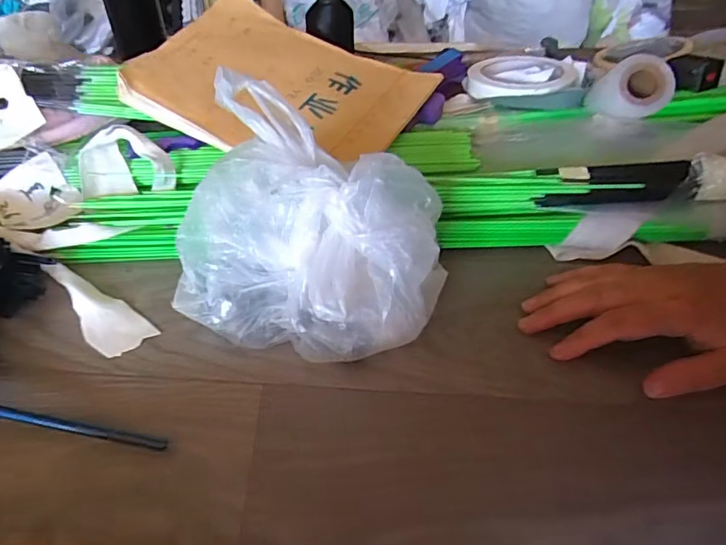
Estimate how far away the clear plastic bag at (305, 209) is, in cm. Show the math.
Endpoints: (185, 213), (446, 276)
Actual size: about 17.9 cm
Apparent size = sqrt((446 - 185)^2 + (276 - 213)^2) = 268 px
Focal length: about 510 px
Distance from the camera = focal length * actual size / apparent size = 510 * 17.9 / 268 = 34.1 cm
